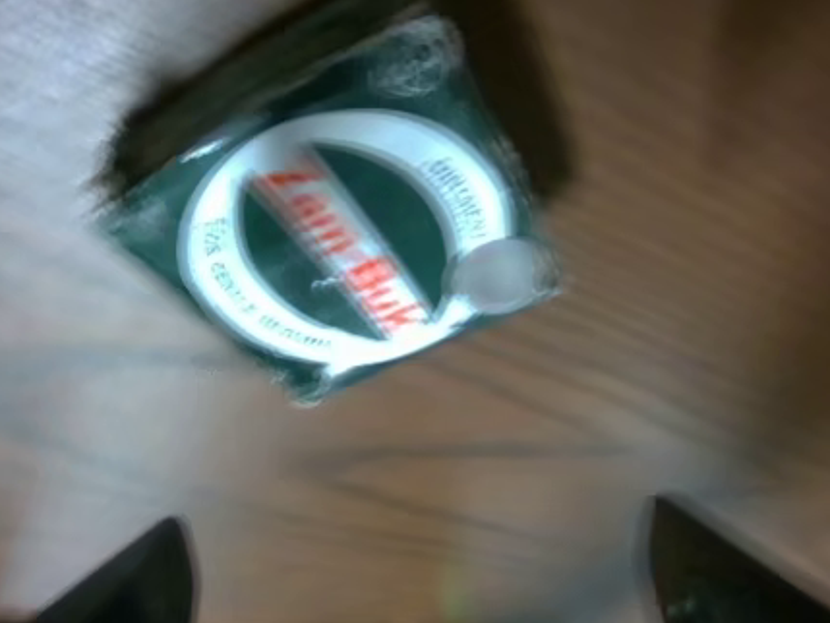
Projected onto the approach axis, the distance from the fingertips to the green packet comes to 2.7 centimetres.
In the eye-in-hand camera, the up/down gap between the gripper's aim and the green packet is 4.7 centimetres up.
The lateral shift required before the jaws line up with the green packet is 1.2 centimetres to the left.
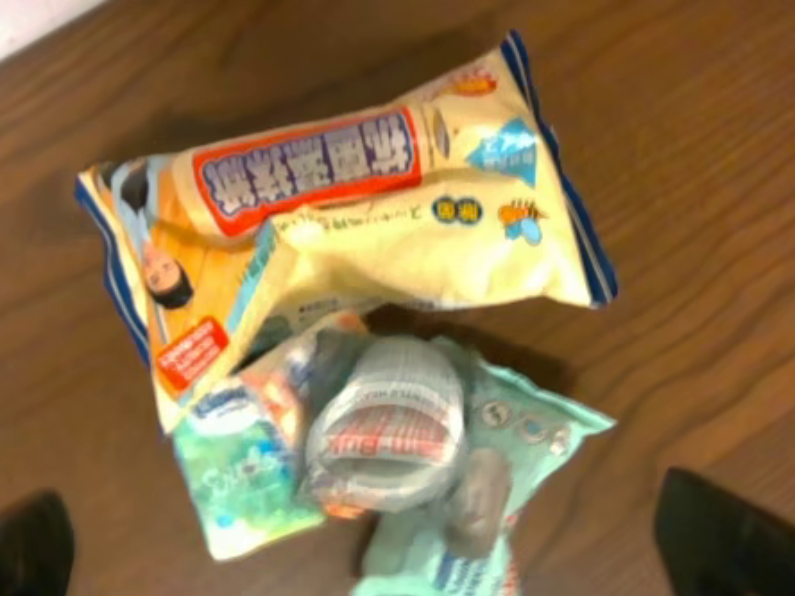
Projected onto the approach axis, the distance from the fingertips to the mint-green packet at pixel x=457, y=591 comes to 9.8 centimetres.
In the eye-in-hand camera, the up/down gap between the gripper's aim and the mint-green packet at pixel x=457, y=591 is 12.8 centimetres down.
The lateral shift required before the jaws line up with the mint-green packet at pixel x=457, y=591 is 4.3 centimetres to the right.
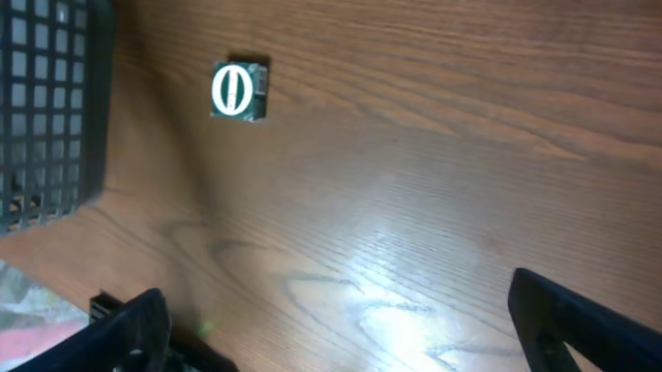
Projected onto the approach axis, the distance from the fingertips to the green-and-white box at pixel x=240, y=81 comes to 32.2 centimetres.
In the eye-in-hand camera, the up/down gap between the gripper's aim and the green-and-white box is 2.0 centimetres up.
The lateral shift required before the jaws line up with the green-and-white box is 10.1 centimetres to the left.
